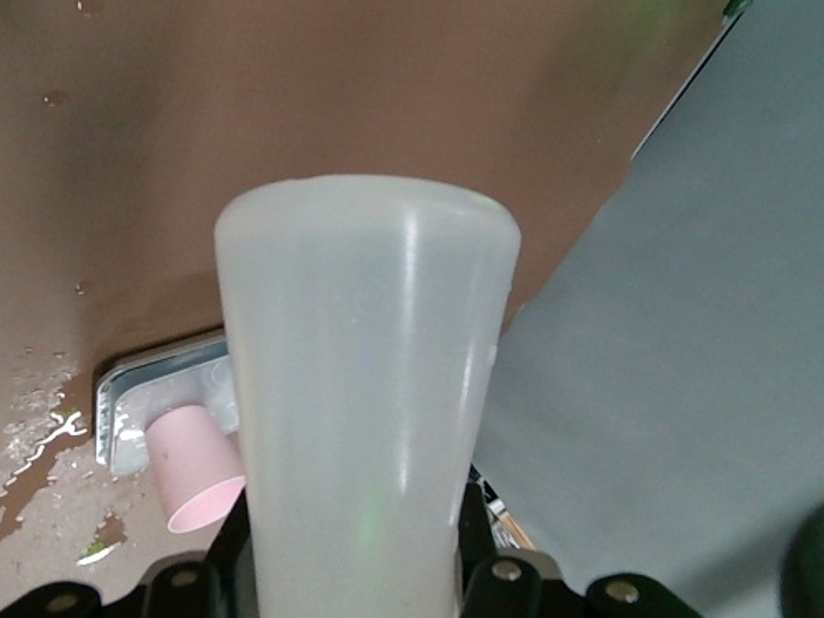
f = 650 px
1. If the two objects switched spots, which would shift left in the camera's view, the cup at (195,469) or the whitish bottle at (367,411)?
the whitish bottle
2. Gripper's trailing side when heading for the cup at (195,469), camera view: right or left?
right
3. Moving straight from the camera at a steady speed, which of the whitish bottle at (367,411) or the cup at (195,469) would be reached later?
the cup
